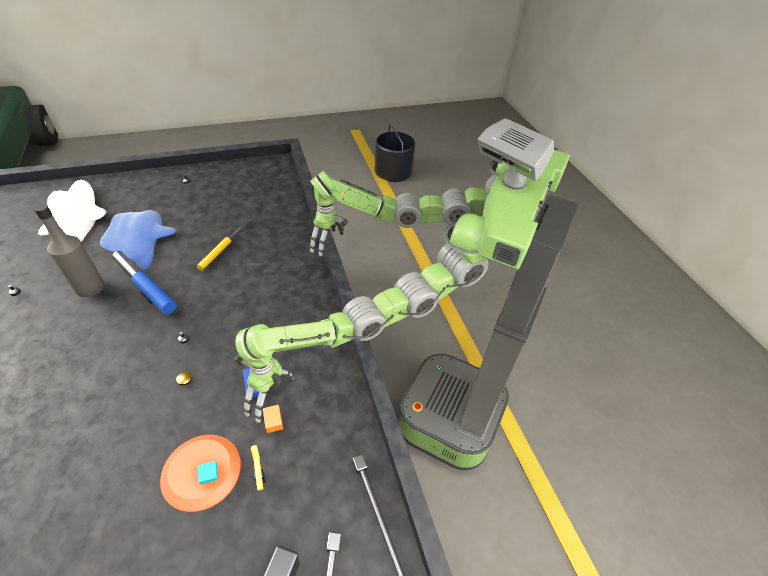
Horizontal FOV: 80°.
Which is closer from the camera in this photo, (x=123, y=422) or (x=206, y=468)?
(x=206, y=468)

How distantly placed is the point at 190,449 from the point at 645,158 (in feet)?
11.713

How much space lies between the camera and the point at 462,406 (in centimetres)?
217.3

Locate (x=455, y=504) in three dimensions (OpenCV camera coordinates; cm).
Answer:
(33.0, 99.8, 210.8)

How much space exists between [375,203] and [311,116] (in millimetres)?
3362

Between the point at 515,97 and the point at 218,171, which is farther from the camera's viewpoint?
the point at 515,97

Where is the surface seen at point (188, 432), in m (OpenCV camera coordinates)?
(-0.598, 0.442, 1.399)

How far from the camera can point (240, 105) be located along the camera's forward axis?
14.128ft

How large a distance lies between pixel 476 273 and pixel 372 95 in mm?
3854

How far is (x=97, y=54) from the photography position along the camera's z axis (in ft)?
12.084

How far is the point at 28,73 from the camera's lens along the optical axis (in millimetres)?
3637

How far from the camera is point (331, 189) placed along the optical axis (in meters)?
1.531

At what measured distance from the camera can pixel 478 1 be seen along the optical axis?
14.031 feet

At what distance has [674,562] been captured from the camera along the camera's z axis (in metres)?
1.990

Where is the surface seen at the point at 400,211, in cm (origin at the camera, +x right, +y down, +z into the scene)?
(5.7, -26.5, 158.2)

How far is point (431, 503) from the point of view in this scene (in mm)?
2106

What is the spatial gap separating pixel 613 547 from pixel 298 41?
429.3cm

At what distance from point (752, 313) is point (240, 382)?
309.7 centimetres

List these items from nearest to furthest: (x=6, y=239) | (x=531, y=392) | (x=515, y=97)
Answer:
(x=6, y=239), (x=531, y=392), (x=515, y=97)

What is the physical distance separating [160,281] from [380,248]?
171.7 centimetres

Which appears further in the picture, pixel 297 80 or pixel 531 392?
pixel 297 80

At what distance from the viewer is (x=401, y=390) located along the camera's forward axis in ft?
8.202

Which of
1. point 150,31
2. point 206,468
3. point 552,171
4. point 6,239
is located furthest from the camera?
point 150,31
